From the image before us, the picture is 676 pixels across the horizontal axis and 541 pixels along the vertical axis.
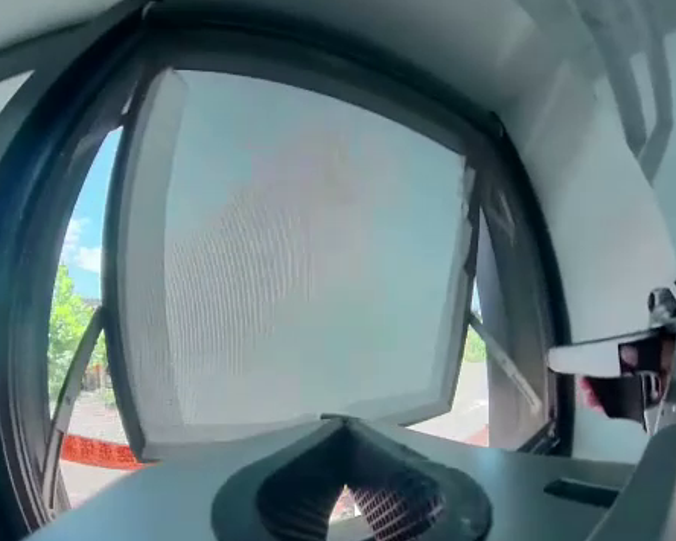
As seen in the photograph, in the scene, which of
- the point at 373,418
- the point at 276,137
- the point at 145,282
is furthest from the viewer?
the point at 373,418

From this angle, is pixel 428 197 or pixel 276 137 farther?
pixel 428 197

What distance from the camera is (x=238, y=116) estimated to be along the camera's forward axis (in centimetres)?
38.4

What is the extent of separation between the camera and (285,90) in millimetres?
417

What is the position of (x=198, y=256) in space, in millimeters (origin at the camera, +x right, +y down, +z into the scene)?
(-240, -28, 368)

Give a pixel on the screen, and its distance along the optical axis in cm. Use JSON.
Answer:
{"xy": [305, 264], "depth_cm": 44.1}

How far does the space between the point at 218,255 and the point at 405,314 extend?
0.423 meters

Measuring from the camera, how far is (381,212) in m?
0.504

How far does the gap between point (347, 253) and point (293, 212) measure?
0.446 ft

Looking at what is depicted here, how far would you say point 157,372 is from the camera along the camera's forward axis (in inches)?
13.11

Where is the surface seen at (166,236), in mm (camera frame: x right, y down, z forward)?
(-290, -63, 346)

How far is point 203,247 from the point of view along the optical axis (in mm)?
371

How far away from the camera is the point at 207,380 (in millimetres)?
369

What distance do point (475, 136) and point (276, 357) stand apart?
728 millimetres

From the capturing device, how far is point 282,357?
0.424 meters

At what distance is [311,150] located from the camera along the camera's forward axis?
442 mm

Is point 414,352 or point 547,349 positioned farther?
point 414,352

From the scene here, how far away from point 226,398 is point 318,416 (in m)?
0.206
